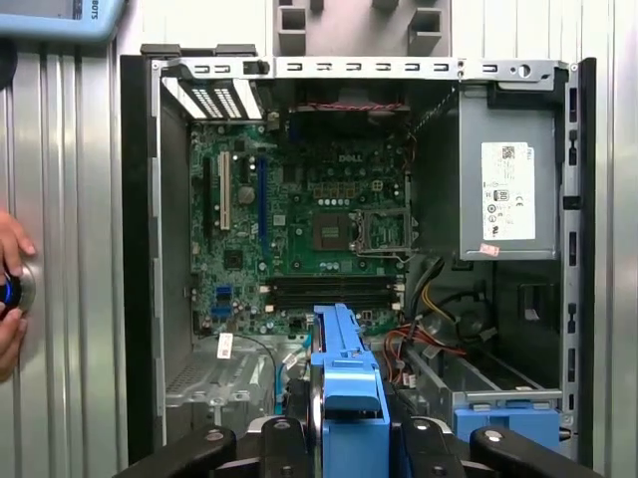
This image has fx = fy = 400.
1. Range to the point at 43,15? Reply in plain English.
Depth: 42.5 centimeters.
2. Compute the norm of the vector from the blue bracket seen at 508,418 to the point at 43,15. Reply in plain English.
It comes to 60.4 centimeters.
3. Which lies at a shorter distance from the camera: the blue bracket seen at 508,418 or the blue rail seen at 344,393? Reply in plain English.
It looks like the blue rail is nearer.
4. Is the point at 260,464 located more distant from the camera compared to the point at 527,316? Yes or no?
no
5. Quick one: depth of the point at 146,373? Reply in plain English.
It's 29.3 centimeters away.
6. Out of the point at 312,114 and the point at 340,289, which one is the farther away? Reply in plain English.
It would be the point at 340,289.
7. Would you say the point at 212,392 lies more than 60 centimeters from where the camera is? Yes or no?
no
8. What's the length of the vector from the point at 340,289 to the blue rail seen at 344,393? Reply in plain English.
Roughly 32.5 centimeters in a straight line.
